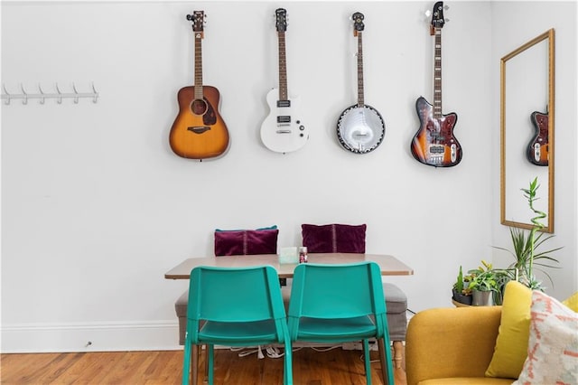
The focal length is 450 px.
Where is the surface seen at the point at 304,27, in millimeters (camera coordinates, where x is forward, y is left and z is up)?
(3131, -110, 1148)

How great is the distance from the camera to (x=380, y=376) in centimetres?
253

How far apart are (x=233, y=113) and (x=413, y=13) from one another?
1.44 meters

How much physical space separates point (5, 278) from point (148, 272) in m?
0.99

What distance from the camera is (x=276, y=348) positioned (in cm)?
287

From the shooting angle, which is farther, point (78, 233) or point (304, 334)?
point (78, 233)

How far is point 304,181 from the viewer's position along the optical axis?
313 cm

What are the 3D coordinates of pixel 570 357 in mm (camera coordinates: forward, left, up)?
(1305, -817, -478)

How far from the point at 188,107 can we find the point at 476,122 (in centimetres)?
199

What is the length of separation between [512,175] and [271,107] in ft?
5.33

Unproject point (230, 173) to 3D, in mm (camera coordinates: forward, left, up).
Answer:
(3117, 404, 135)

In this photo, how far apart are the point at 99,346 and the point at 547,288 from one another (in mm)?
2862

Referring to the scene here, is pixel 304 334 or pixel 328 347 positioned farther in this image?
pixel 328 347

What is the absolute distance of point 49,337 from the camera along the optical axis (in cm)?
310

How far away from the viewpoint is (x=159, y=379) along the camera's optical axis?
102 inches

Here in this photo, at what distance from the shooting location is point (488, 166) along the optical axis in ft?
10.3

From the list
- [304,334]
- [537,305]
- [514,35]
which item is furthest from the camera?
[514,35]

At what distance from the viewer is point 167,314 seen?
3.12 meters

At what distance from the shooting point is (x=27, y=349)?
309 cm

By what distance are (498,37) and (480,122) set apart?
58cm

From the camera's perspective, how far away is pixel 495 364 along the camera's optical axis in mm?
1572

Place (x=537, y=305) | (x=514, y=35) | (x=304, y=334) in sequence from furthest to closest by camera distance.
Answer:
(x=514, y=35) > (x=304, y=334) > (x=537, y=305)
